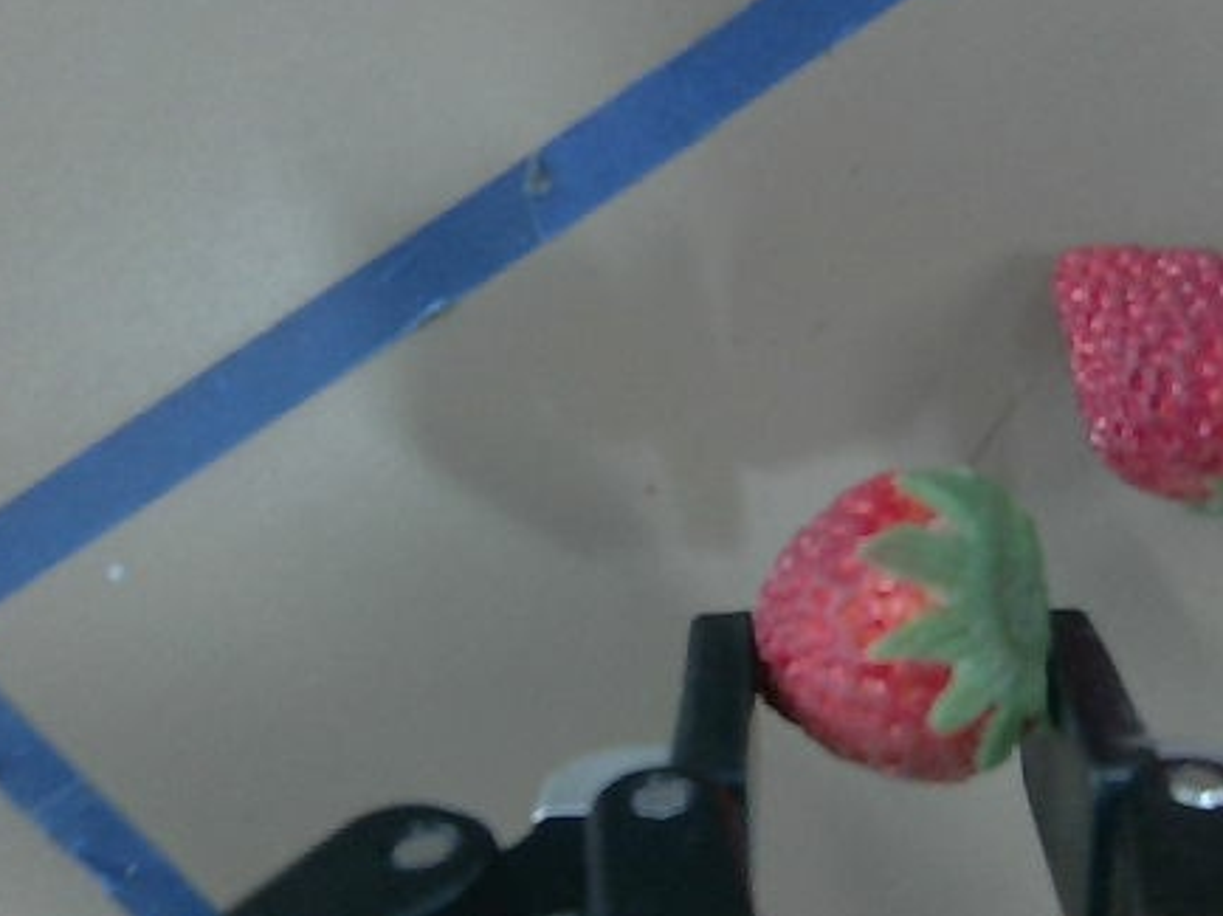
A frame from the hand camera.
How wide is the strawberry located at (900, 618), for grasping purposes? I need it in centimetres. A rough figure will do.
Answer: 3
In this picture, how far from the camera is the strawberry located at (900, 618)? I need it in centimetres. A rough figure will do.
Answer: 13
